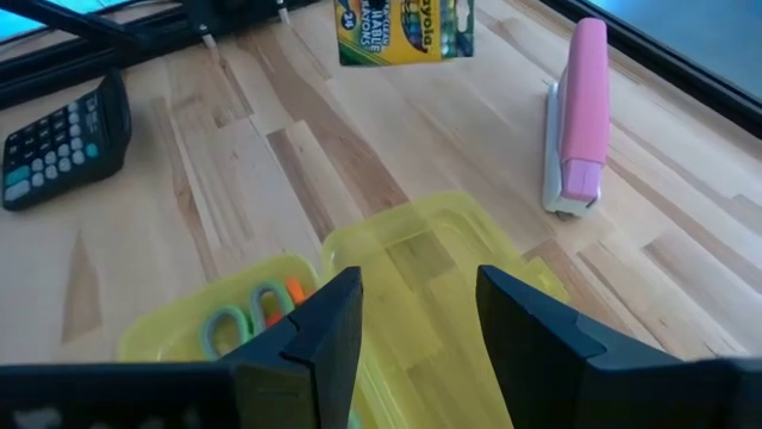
Query: How far in front of the end effector tip, along its axis, is the Crayola crayon box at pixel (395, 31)?
(1) 10.4 centimeters
(2) 25.9 centimeters
(3) 16.4 centimeters
Result: 2
Query: Is the pointing axis of your fingers within 3.7 centimeters of the Crayola crayon box?
(1) No
(2) Yes
Result: 1
